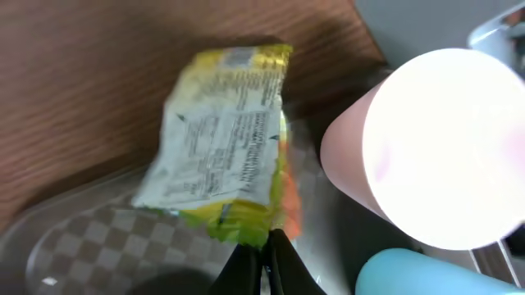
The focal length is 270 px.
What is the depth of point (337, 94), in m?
0.186
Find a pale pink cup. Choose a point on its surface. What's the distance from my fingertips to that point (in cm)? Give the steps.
Where the fingertips would meet: pixel (261, 242), depth ~ 9.5 cm
Pale pink cup: pixel (435, 147), depth ~ 10.2 cm
Ahead = object depth - fingertip depth = 10.2 - 9.5 = 0.7 cm
Right of the fingertips ~ 6.6 cm
Down from the fingertips ~ -3.4 cm
Straight-line distance = sqrt(ahead**2 + right**2 + down**2) = sqrt(0.7**2 + 6.6**2 + (-3.4)**2) = 7.5 cm
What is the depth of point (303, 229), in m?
0.178
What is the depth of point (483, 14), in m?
0.123
